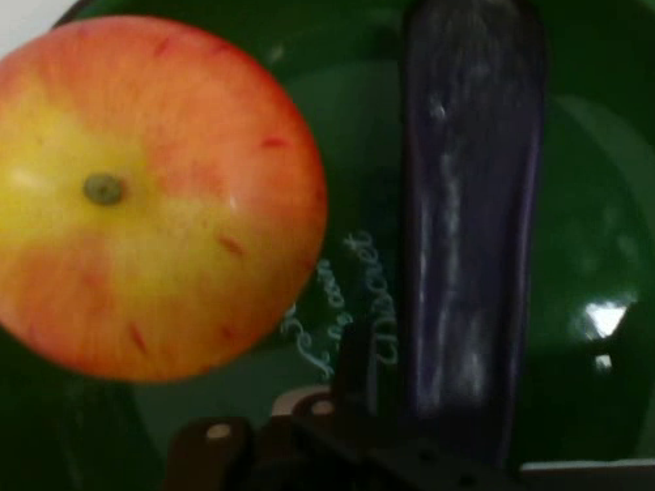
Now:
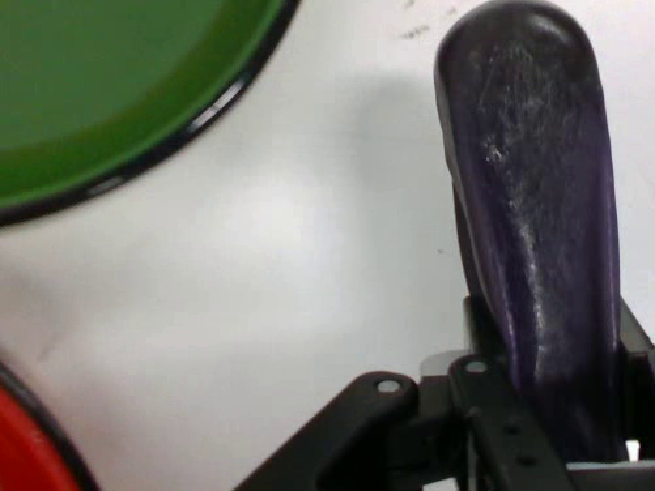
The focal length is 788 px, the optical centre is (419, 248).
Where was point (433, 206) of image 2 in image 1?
out of view
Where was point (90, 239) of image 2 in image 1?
out of view
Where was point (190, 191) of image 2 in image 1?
out of view
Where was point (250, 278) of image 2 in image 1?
out of view
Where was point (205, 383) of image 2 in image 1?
out of view
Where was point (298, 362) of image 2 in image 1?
out of view
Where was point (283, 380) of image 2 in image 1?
out of view
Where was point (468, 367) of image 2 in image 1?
on the gripper
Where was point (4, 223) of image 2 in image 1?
out of view
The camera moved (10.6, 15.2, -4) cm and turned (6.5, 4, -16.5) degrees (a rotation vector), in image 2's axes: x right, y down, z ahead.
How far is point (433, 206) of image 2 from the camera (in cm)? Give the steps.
Same point in image 1: out of view, so can't triangulate
Depth ≈ 26.7 cm
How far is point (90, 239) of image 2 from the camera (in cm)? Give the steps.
Same point in image 1: out of view, so can't triangulate
Depth ≈ 25.2 cm
